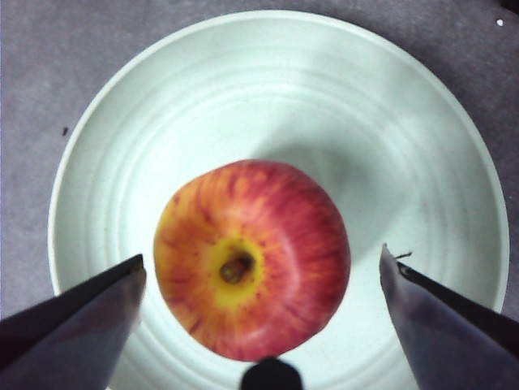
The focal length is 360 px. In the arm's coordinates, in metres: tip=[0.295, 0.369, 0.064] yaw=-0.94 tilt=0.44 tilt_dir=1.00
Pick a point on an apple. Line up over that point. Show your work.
Apple: pixel (251, 260)
Where the gripper would land: (265, 264)
Offset right in the image ≈ -0.003 m
Offset up in the image ≈ 0.002 m
Image right, in the arm's axes = (cos(yaw), sin(yaw)) = (cos(-0.94), sin(-0.94)) = (0.590, -0.808)
Image up, in the arm's axes = (-sin(yaw), cos(yaw)) = (0.808, 0.590)
Move = offset right × image right + offset up × image up = -0.003 × (0.590, -0.808) + 0.002 × (0.808, 0.590) = (0.000, 0.004) m
Target = tip + move = (0.295, 0.369) + (0.000, 0.004) = (0.295, 0.373) m
Distance to move = √(0.000² + 0.004²) = 0.004 m
Lined up to begin with (within 0.02 m)? 0.004 < 0.02, so yes
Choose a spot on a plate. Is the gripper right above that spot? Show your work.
Plate: pixel (388, 129)
Where the gripper would land: (265, 264)
Offset right in the image ≈ 0.052 m
Offset up in the image ≈ 0.059 m
Image right, in the arm's axes = (cos(yaw), sin(yaw)) = (cos(-0.94), sin(-0.94)) = (0.590, -0.808)
Image up, in the arm's axes = (-sin(yaw), cos(yaw)) = (0.808, 0.590)
Move = offset right × image right + offset up × image up = 0.052 × (0.590, -0.808) + 0.059 × (0.808, 0.590) = (0.078, -0.007) m
Target = tip + move = (0.295, 0.369) + (0.078, -0.007) = (0.373, 0.362) m
Distance to move = √(0.078² + (-0.007)²) = 0.078 m
Lined up (within 0.02 m)? 0.078 ≥ 0.02, so no
